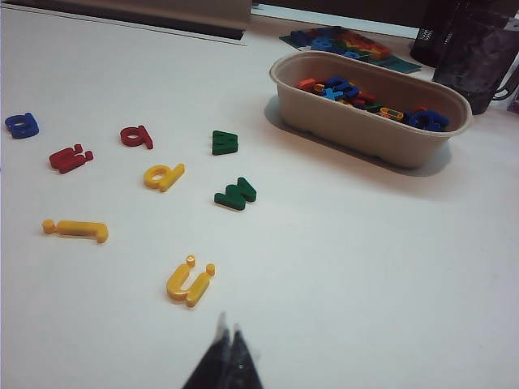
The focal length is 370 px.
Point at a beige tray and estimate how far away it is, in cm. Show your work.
Location: (357, 130)
Edges: (276, 83), (452, 135)
Apparent span = sqrt((452 - 276)^2 + (135 - 83)^2) = 184 px
Actual span ≈ 15.5 cm
Depth = focal length * actual span / apparent span = 370 * 15.5 / 184 = 31.2 cm
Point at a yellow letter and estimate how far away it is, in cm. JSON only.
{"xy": [189, 282], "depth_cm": 22.3}
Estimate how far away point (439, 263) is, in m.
0.257
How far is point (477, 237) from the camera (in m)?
0.281
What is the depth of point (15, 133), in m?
0.310
